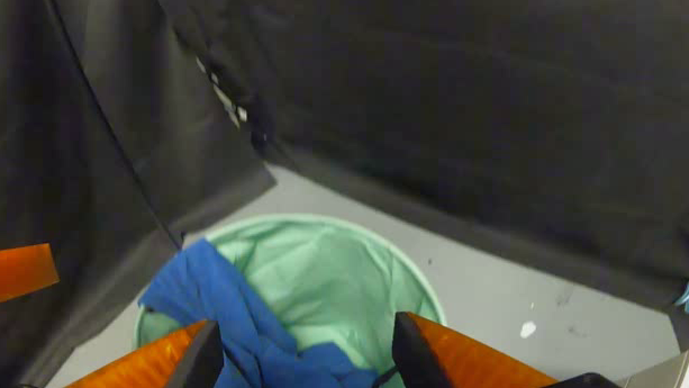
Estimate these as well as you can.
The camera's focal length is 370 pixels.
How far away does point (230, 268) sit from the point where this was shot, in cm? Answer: roughly 42.6 centimetres
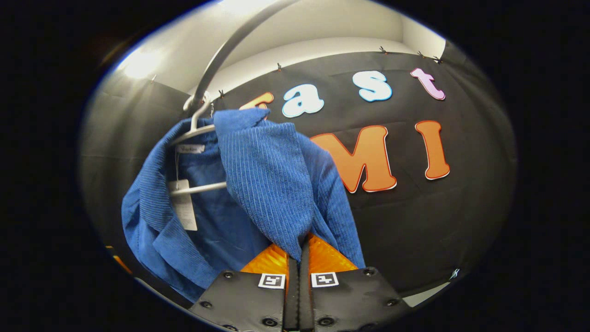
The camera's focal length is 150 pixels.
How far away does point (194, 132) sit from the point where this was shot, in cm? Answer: roughly 17.8 centimetres
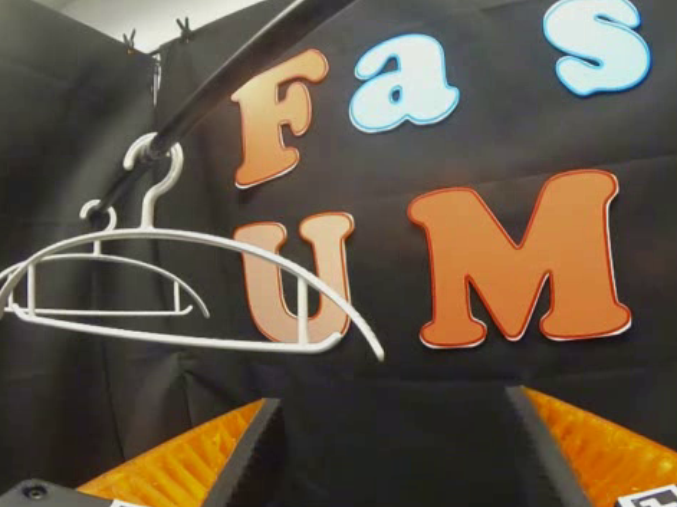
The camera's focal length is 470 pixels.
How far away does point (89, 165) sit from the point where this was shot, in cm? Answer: roughly 112.2 centimetres
